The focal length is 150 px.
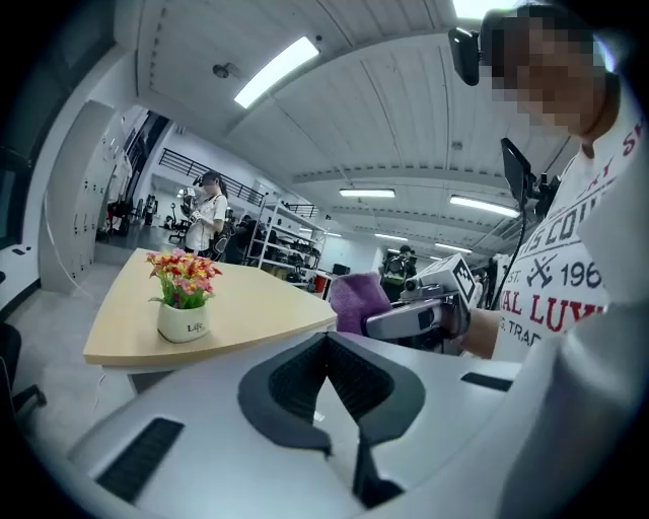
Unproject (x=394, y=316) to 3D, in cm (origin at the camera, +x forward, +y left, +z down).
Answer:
(14.8, -7.4, 6.1)

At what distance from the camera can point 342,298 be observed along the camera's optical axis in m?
0.16

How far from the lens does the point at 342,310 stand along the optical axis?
6.26 inches

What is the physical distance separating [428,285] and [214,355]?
48.8cm

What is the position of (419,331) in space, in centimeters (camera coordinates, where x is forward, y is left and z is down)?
(14.3, -10.4, 8.0)

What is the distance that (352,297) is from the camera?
0.536ft

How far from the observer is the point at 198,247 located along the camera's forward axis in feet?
3.99

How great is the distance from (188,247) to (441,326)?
1.80 meters

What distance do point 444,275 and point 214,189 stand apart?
1839 mm

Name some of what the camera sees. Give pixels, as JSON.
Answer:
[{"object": "table", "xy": [248, 297]}, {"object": "pot", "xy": [184, 321]}]

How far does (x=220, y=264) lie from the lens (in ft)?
3.76

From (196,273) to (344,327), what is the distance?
0.34 meters

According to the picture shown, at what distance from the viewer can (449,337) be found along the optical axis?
0.15 metres

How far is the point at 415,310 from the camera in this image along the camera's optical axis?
0.485ft

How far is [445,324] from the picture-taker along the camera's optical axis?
0.15 meters
